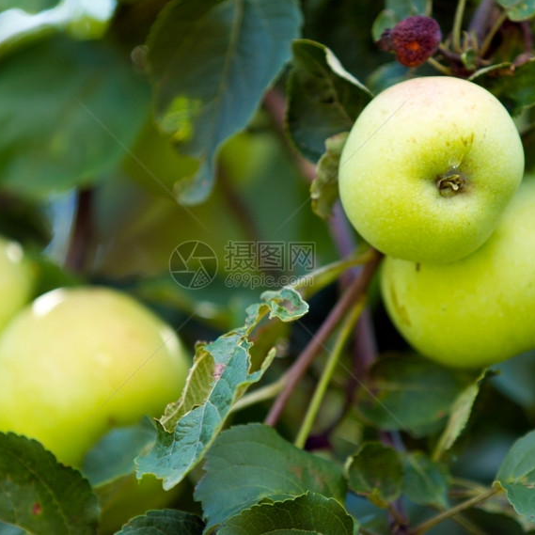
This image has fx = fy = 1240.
[request] Under 52 cm from the camera, the green apple at (505,282)? Reply YES or NO.
[reply] YES
[request] the depth at the shaded leaf at (212,391)? Answer in centimetres.
[reply] approx. 33.2 cm
[request] How far off is the spot at pixel (44,395) from whoever took this picture? Answer in centimetres.
[reply] approx. 41.2 cm
